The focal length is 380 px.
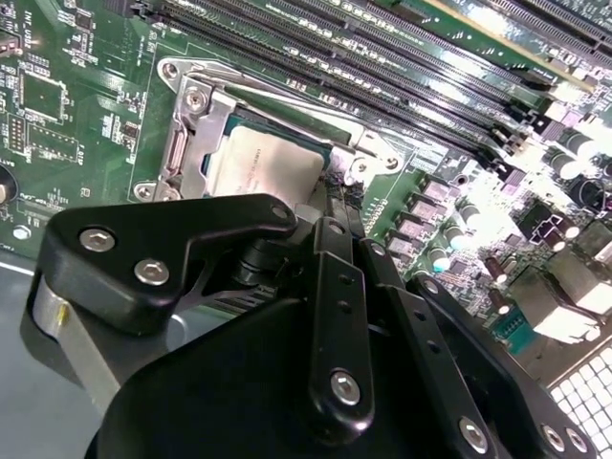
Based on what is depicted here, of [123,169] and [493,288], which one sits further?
[493,288]

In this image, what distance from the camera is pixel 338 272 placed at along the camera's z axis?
94 millimetres

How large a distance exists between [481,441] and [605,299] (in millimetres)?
139

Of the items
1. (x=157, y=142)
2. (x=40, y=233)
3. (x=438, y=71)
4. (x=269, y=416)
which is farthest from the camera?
(x=40, y=233)

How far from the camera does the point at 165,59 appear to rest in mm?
138

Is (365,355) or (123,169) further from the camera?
(123,169)

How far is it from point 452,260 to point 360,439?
14.1 cm

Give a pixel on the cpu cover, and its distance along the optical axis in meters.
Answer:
[196,129], 0.147 meters

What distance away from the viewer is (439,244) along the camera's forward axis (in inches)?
7.14

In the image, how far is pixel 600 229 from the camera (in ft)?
0.546

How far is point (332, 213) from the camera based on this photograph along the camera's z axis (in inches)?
5.35

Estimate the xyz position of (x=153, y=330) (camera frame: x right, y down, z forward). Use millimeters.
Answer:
(-29, 19, 71)

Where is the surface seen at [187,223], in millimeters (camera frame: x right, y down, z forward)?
(-27, -1, 89)

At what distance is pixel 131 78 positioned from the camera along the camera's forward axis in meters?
0.143

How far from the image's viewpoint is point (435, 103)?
0.143 meters

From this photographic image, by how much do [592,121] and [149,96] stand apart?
173mm

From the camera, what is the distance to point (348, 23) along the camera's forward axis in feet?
0.421

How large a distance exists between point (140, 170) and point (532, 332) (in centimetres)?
20.9
